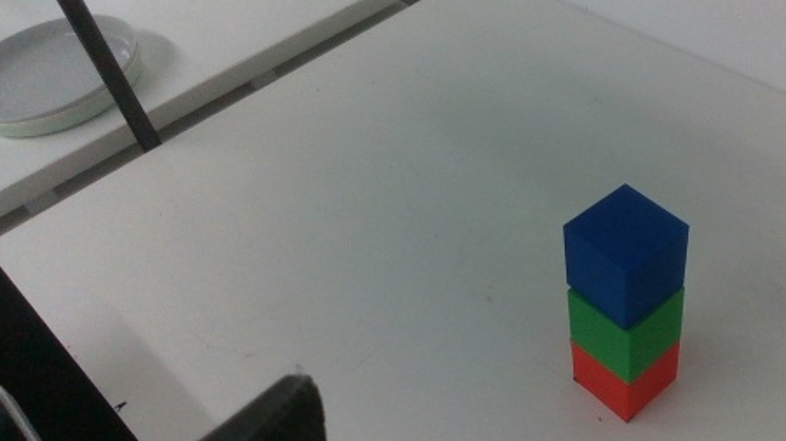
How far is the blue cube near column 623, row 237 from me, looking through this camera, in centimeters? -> 42.2
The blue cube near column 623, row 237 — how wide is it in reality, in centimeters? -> 6.8
